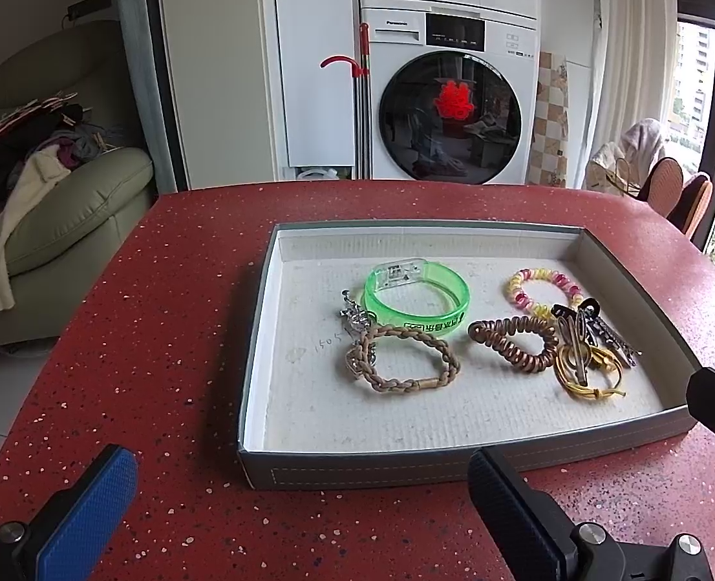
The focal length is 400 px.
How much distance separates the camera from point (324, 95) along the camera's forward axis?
122.6 centimetres

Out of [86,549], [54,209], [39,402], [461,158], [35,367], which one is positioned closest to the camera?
[86,549]

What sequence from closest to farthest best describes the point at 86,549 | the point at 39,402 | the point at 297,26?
the point at 86,549 → the point at 39,402 → the point at 297,26

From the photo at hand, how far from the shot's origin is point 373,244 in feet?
1.099

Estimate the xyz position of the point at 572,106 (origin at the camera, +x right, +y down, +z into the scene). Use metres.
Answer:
(0.870, -0.742, 1.302)

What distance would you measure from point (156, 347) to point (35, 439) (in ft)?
0.359

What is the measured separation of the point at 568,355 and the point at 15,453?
1.209 ft

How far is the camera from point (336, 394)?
217 mm

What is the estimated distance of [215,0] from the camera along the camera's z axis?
0.761m

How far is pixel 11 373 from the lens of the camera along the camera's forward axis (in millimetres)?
876

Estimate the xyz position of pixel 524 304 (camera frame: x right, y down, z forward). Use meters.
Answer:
(0.127, 0.008, 0.283)

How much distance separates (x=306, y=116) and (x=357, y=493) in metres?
1.306

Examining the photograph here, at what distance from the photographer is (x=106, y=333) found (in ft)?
0.859

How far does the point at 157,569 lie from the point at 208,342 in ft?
0.513

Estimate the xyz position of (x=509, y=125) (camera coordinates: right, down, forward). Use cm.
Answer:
(54.1, -58.0, 124.0)

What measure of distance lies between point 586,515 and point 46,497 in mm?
293

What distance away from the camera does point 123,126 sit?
3.471 ft

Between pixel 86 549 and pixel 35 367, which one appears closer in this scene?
pixel 86 549

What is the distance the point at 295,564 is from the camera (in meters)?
0.141

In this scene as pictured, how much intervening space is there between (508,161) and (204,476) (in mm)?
1422

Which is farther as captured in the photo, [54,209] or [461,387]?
[54,209]

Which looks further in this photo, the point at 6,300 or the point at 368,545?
the point at 6,300

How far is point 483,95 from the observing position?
1182 mm
